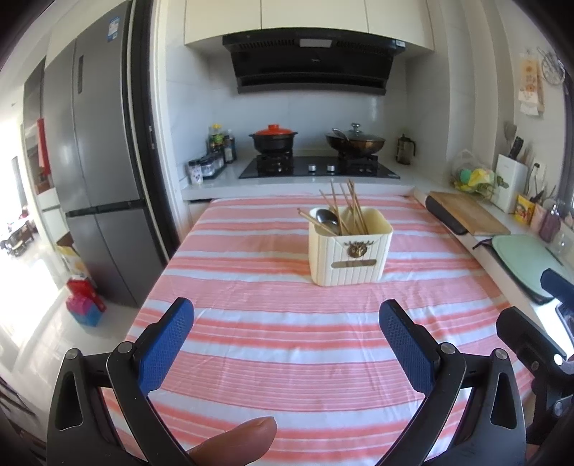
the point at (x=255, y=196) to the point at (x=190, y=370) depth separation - 60 cm.
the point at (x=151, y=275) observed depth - 108 cm.
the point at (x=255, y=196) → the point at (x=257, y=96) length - 76 cm.
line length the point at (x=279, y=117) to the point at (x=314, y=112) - 22 cm.
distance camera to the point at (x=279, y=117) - 123 cm.
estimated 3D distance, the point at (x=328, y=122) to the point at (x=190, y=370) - 140 cm.
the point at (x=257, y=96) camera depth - 116 cm.
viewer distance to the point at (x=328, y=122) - 124 cm.
